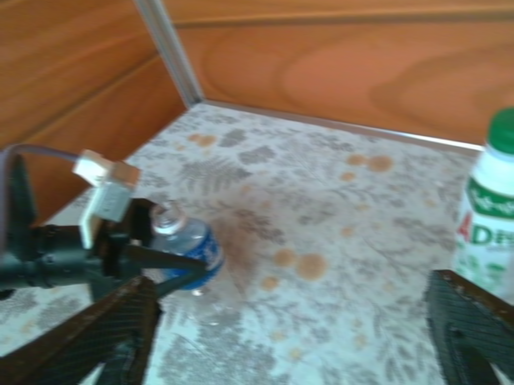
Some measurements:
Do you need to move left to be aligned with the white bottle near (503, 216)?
No.
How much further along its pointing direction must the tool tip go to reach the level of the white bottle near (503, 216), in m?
0.155m.
